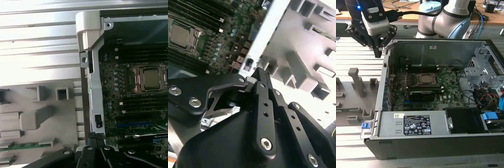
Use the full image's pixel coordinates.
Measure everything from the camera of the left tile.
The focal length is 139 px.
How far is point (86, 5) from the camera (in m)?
0.384
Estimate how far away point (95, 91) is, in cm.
20.6
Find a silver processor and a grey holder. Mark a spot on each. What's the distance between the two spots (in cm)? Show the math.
Silver processor: pixel (149, 78), depth ≈ 35.5 cm
Grey holder: pixel (49, 98), depth ≈ 36.6 cm
Gap across the image ≈ 26.6 cm
Depth gap = 36.6 - 35.5 = 1.1 cm
Distance = sqrt(gap across the image^2 + depth gap^2) = sqrt(26.6^2 + 1.1^2) = 26.6 cm
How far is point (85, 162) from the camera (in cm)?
9.2
